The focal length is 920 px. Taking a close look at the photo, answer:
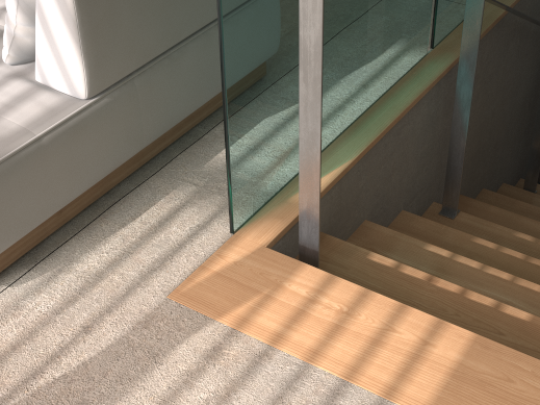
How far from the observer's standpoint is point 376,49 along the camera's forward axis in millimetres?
3184

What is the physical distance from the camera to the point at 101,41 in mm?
2583

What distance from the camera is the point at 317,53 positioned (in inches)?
92.2

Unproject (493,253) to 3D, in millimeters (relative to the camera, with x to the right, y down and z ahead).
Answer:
(839, 191, 3418)

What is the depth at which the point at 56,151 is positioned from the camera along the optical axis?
8.43ft

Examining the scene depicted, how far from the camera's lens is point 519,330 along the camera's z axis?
2.64 meters

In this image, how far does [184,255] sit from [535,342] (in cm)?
104

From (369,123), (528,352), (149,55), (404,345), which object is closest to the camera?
(404,345)

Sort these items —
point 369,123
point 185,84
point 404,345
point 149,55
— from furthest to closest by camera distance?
point 369,123 → point 185,84 → point 149,55 → point 404,345

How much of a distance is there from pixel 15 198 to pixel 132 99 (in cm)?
50

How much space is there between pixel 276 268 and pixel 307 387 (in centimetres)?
45

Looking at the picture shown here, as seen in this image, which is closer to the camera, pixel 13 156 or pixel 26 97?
pixel 13 156

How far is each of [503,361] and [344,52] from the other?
1165mm

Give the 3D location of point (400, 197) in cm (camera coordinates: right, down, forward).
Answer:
(51, -2, 357)

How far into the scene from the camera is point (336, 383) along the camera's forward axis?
2.28 metres

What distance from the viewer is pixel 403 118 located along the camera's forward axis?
3.32m

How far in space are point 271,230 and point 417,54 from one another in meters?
1.16

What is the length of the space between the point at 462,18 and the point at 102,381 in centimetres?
230

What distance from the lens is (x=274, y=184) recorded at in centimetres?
287

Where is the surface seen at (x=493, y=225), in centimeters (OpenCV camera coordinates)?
(94, 10, 382)

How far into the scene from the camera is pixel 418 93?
133 inches

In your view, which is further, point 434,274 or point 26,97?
point 434,274

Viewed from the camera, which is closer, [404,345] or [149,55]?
[404,345]
